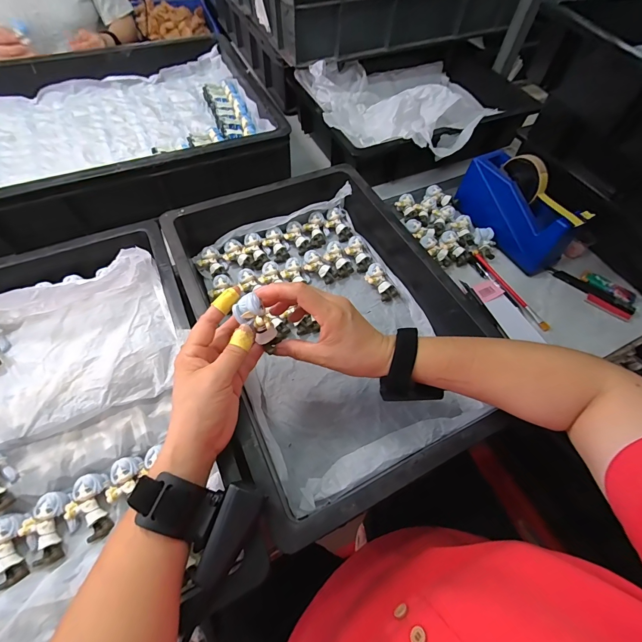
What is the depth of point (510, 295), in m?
0.530
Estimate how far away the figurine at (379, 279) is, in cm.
51.2
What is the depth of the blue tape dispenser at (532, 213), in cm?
54.8
